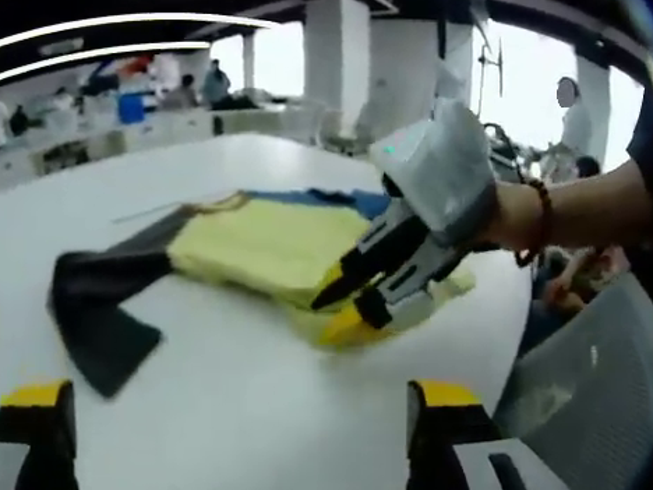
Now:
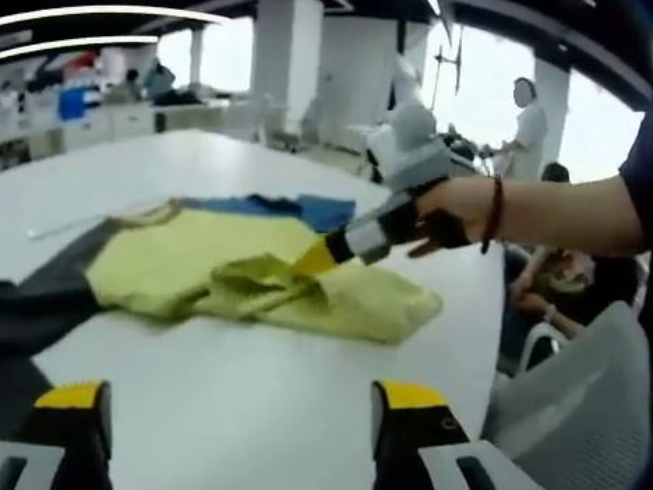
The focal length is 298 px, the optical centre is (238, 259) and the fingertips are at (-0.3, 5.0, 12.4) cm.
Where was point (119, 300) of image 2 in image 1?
[196, 272]
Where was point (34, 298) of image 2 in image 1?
[123, 264]
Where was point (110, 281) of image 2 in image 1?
[189, 256]
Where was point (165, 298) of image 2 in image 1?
[236, 272]
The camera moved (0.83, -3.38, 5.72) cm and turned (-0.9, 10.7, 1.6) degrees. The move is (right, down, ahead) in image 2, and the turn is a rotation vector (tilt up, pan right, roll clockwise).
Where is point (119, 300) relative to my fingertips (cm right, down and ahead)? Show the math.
In image 1: (196, 272)
Lens distortion: too large to triangulate
Depth ≈ 26.4 cm
Right of the camera ≈ -11.3 cm
Down from the camera ≈ 3.9 cm
From the fingertips = (right, down, depth) - fingertips = (-11.3, 3.9, 26.4) - (-0.3, 5.0, 12.4) = (-11.0, -1.1, 14.0) cm
Between the fingers? no
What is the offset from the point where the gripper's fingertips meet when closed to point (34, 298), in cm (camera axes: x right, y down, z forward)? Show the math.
In image 1: (123, 264)
Lens distortion: too large to triangulate
Depth ≈ 24.3 cm
Right of the camera ≈ -20.4 cm
Down from the camera ≈ 3.8 cm
From the fingertips = (right, down, depth) - fingertips = (-20.4, 3.8, 24.3) - (-0.3, 5.0, 12.4) = (-20.1, -1.2, 11.9) cm
Between the fingers? no
